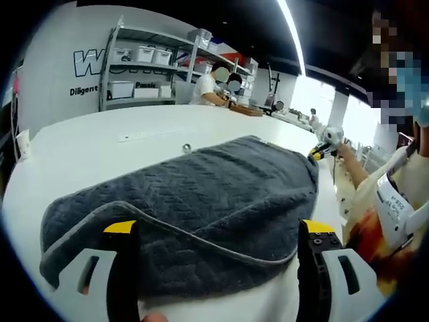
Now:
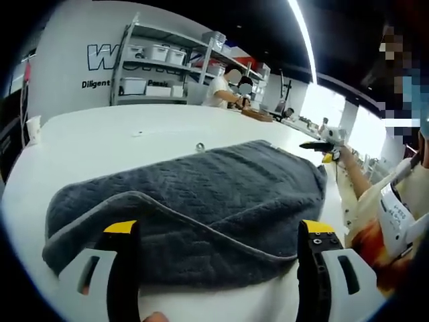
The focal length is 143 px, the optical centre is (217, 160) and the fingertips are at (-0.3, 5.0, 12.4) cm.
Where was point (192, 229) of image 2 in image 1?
[176, 237]
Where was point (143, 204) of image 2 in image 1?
[127, 214]
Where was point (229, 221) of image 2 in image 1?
[215, 226]
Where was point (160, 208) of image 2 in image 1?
[144, 218]
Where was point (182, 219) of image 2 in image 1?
[166, 227]
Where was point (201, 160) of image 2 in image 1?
[187, 162]
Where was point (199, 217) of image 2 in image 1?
[185, 223]
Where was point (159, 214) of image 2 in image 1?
[144, 223]
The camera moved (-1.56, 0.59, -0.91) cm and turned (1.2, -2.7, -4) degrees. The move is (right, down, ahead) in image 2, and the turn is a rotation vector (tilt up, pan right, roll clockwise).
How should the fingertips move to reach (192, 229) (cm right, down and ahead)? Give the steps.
Match in image 1: (176, 237)
Lens distortion: too large to triangulate
Estimated depth ≈ 14.3 cm
Right of the camera ≈ -2.8 cm
Down from the camera ≈ 7.6 cm
Offset = (right, down, depth) - fingertips = (-2.8, 7.6, 14.3) - (-0.3, 5.0, 12.4) = (-2.5, 2.6, 1.9) cm
Between the fingers? no
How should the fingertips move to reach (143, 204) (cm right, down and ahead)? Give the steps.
Match in image 1: (127, 214)
Lens distortion: too large to triangulate
Estimated depth ≈ 15.3 cm
Right of the camera ≈ -9.2 cm
Down from the camera ≈ 5.3 cm
Offset = (right, down, depth) - fingertips = (-9.2, 5.3, 15.3) - (-0.3, 5.0, 12.4) = (-8.9, 0.3, 2.9) cm
Between the fingers? no
